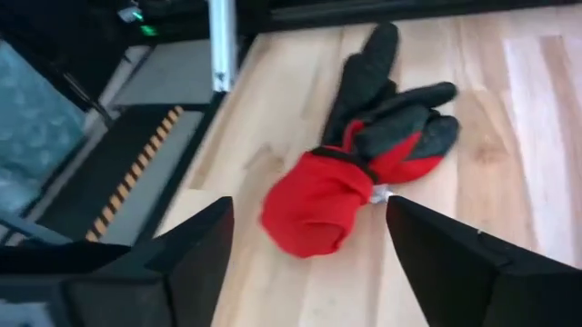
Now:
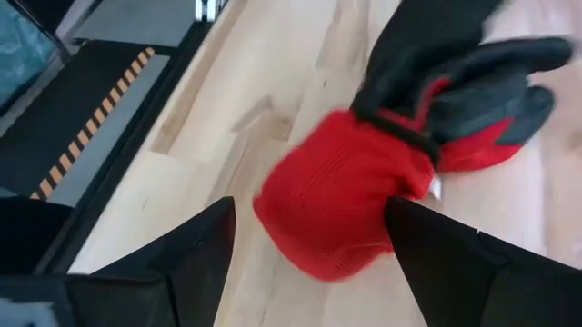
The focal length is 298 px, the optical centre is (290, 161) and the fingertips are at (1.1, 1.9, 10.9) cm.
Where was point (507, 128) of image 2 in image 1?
[415, 146]
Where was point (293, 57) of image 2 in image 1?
[284, 114]
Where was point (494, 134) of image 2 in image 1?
[406, 153]
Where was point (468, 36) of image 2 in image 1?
[375, 94]
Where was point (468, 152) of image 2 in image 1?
[391, 166]
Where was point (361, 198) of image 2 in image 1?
[325, 203]
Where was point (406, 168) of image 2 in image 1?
[348, 179]
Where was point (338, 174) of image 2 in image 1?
[308, 189]
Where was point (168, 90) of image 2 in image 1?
[195, 143]
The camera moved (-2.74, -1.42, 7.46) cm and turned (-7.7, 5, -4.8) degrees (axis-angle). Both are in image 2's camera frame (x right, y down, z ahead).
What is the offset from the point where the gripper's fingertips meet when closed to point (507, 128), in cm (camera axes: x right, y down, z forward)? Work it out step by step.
In image 1: (415, 146)
Lens distortion: small
With the camera's turn undone = (415, 146) rotated by (7.7, -5, 4.8) degrees = (389, 116)
Parallax in x = 389 - 507 = -118 px
Pixels from centre = 389 - 290 = 99 px
Depth = (focal length * move right - pixels from centre * move ahead) / parallax = (298 * (-2.74) - 99 * 7.46) / (-118) = (-816.52 - 738.54) / (-118) = -1555.06 / (-118) = 13.2 cm
Right of the camera ~ 9.8 cm
Down from the camera ~ -1.5 cm
Offset = (right, down, depth) - fingertips = (9.8, -1.5, 13.2) - (1.1, 1.9, 10.9) = (8.7, -3.4, 2.3) cm
If I closed now, would that point be between the fingertips? no
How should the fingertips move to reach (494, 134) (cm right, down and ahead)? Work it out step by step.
In image 1: (406, 153)
Lens distortion: small
With the camera's turn undone = (406, 153) rotated by (7.7, -5, 4.8) degrees = (380, 122)
Parallax in x = 380 - 494 = -114 px
Pixels from centre = 380 - 290 = 90 px
Depth = (focal length * move right - pixels from centre * move ahead) / parallax = (298 * (-2.74) - 90 * 7.46) / (-114) = (-816.52 - 671.4) / (-114) = -1487.92 / (-114) = 13.1 cm
Right of the camera = (x - centre x) * depth / focal length = (494 - 290) * 13.1 / 298 = 9.0 cm
Down from the camera = (y - centre y) * depth / focal length = (134 - 161) * 13.1 / 298 = -1.2 cm
Offset = (right, down, depth) - fingertips = (9.0, -1.2, 13.1) - (1.1, 1.9, 10.9) = (7.9, -3.1, 2.2) cm
If I closed now, would that point be between the fingertips? no
